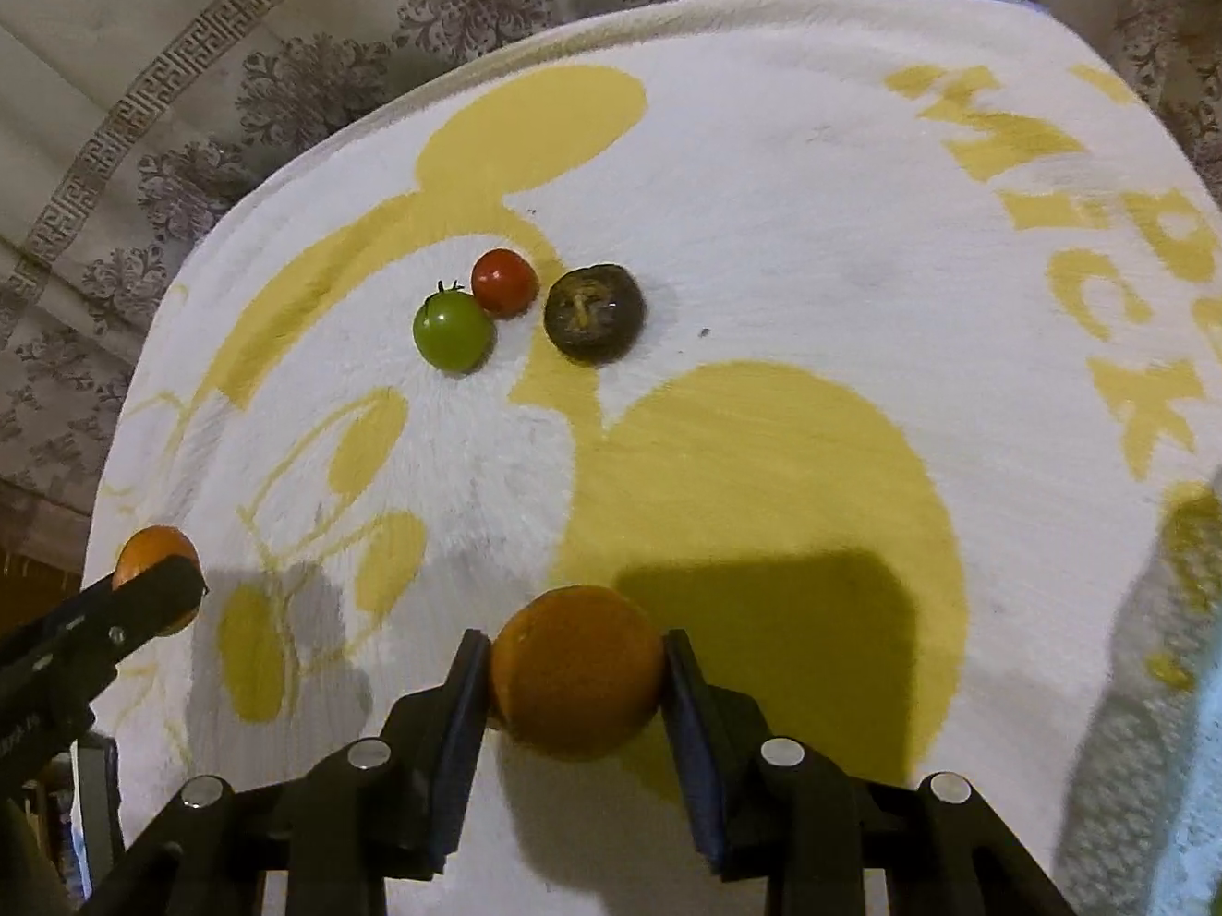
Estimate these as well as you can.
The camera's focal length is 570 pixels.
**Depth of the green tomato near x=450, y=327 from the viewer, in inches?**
Somewhere near 8.7 in.

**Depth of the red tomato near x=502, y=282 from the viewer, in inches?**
Somewhere near 8.8 in.

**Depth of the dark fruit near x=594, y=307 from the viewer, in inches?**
Somewhere near 7.8 in.

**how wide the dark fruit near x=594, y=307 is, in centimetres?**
It's about 3.8 cm across.

